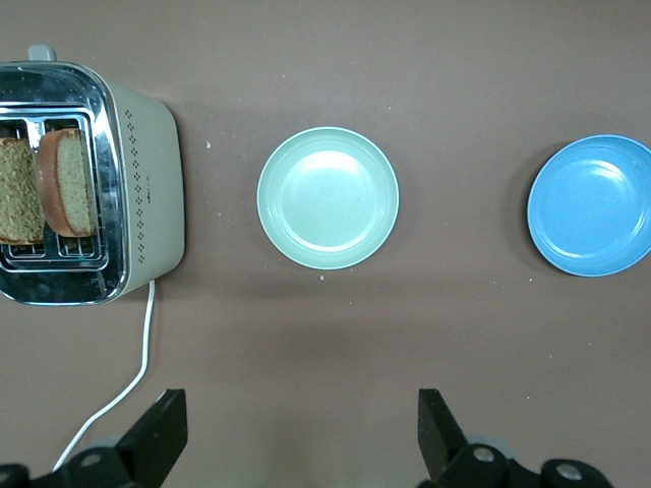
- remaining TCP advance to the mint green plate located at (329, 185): 411 mm
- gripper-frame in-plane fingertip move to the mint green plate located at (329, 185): 10 mm to the right and 116 mm up
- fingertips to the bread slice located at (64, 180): 333 mm
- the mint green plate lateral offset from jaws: 10 mm to the right
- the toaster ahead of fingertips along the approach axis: 235 mm
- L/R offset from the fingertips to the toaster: 265 mm to the left
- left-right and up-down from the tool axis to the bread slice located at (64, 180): 236 mm to the left and 107 mm up
